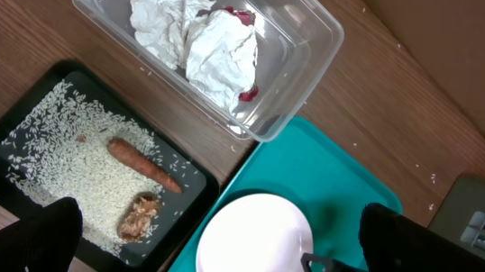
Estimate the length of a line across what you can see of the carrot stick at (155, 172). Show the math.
True size ≈ 12.1 cm
Endpoints: (109, 142), (182, 190)
Size in the image = √((182 - 109)² + (190 - 142)²) = 87 px
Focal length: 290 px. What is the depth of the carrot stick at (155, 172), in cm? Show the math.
Depth = focal length × true size / size in the image = 290 × 12.1 / 87 = 40.3 cm
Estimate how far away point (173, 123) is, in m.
0.42
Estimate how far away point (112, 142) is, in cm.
38.5
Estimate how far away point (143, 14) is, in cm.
39.2
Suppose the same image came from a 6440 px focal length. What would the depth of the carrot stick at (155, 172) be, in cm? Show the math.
Depth = focal length × true size / size in the image = 6440 × 12.1 / 87 = 895.7 cm
